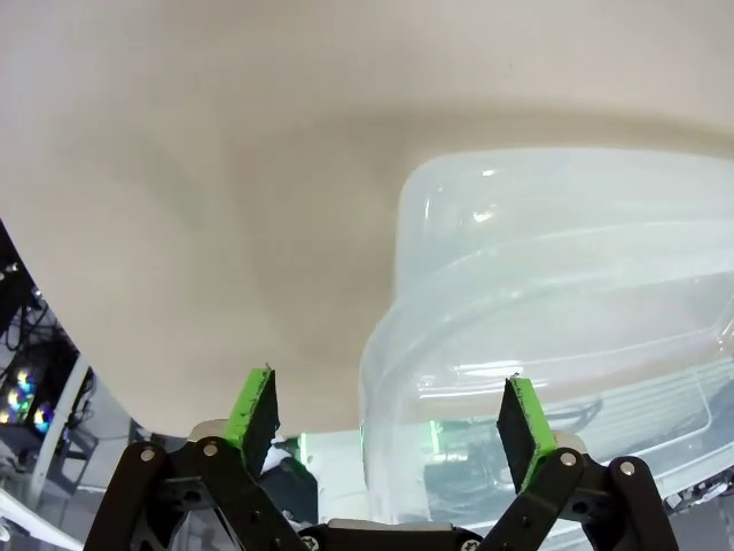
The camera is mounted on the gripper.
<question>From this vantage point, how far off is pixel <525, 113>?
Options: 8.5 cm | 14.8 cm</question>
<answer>14.8 cm</answer>
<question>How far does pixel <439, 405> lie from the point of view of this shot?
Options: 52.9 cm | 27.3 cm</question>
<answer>27.3 cm</answer>
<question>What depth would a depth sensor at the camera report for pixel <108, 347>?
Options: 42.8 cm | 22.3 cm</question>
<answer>22.3 cm</answer>
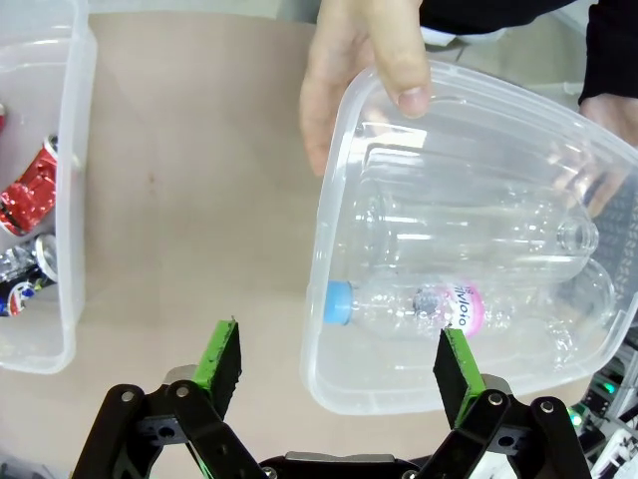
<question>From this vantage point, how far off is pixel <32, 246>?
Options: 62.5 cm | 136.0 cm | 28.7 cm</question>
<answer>28.7 cm</answer>
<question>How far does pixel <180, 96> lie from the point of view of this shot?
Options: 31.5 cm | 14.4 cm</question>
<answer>31.5 cm</answer>
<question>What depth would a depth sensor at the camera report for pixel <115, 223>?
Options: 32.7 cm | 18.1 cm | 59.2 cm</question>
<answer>32.7 cm</answer>
